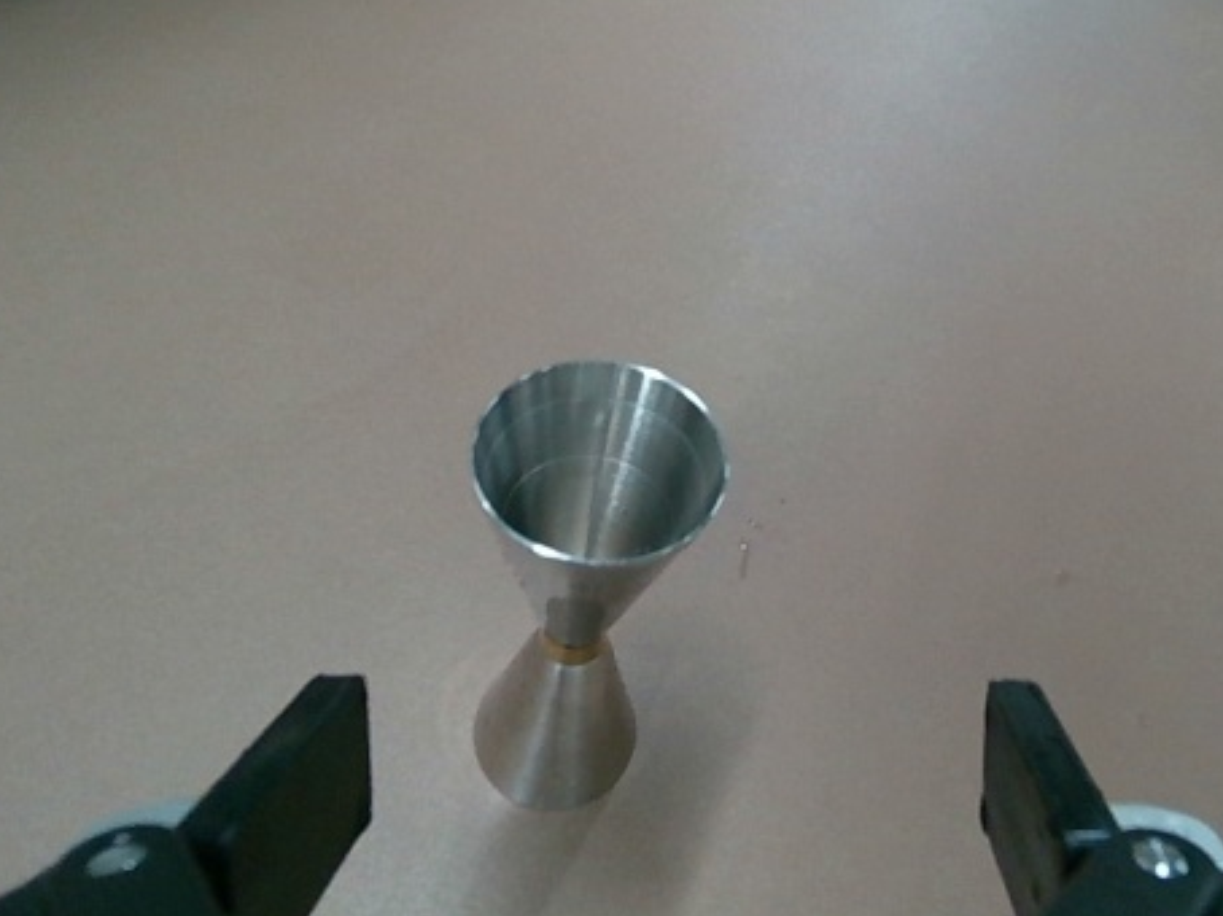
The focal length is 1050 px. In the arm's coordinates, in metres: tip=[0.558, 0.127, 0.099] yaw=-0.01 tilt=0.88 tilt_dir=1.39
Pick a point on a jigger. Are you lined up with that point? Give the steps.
Jigger: at (596, 453)
Going straight down, the gripper lands at: (614, 907)
Error right in the picture ≈ -0.018 m
Error up in the picture ≈ 0.061 m
Picture right, in the arm's axes = (cos(yaw), sin(yaw)) = (cos(-0.01), sin(-0.01)) = (1.000, -0.010)
Picture up, in the arm's axes = (-sin(yaw), cos(yaw)) = (0.010, 1.000)
Move = error right · picture right + error up · picture up = -0.018 · (1.000, -0.010) + 0.061 · (0.010, 1.000) = (-0.017, 0.061) m
New position = tip + move = (0.558, 0.127) + (-0.017, 0.061) = (0.541, 0.188) m
Distance to move = √((-0.017)² + 0.061²) = 0.063 m
Lined up (within 0.02 m)? 0.063 ≥ 0.02, so no
